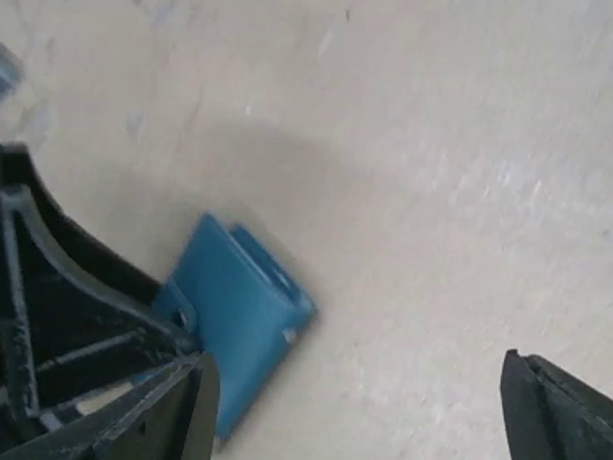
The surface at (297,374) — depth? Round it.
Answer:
Approx. 35 centimeters
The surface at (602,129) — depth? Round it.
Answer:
Approx. 26 centimeters
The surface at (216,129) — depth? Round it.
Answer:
Approx. 40 centimeters
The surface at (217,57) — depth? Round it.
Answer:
Approx. 41 centimeters
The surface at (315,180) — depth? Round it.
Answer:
Approx. 35 centimeters
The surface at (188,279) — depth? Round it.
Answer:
Approx. 37 centimeters
